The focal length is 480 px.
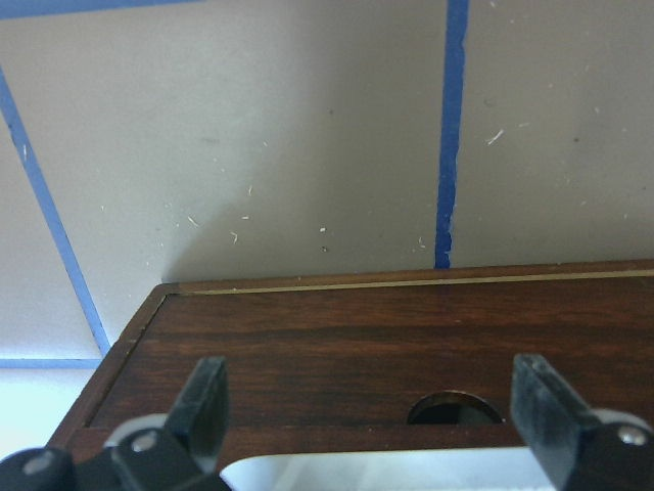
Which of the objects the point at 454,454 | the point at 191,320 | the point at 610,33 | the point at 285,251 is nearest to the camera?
the point at 454,454

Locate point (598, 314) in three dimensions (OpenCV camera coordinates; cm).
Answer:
(13.3, 3.6, 24.1)

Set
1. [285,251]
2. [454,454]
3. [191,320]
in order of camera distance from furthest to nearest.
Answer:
[285,251]
[191,320]
[454,454]

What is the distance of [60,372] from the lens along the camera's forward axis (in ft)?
1.180

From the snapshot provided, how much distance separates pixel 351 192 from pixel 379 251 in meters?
0.041

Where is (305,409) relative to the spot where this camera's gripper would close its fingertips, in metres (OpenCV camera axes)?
(-0.025, 0.033, 0.049)

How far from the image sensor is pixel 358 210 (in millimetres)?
272

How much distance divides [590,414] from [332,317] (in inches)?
6.36

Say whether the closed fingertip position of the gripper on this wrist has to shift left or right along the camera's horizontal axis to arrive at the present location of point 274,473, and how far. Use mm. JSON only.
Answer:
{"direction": "left", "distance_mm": 35}

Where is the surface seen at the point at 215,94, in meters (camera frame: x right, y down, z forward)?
(-0.062, -0.077, 0.245)

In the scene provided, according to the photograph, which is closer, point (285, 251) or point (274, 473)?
point (274, 473)

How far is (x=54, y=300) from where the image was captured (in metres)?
0.323

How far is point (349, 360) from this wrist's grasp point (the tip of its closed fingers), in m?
0.073

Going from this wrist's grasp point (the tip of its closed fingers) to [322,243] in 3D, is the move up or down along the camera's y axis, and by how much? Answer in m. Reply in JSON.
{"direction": "up", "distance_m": 0.039}

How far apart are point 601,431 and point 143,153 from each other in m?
0.248

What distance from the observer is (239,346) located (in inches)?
9.71

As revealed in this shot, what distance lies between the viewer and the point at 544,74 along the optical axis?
0.749 feet

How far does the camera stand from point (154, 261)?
0.301 metres

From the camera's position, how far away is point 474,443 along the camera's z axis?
177 mm

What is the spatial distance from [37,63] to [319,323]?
19.8 centimetres

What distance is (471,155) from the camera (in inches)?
9.88

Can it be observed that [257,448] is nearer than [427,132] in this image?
Yes

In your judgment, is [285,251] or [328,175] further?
[285,251]

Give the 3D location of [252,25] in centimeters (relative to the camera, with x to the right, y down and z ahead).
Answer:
(-3.9, -10.4, 22.7)

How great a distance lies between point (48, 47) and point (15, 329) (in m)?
0.207

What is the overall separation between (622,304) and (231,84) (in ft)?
0.753

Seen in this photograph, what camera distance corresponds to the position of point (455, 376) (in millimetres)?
216
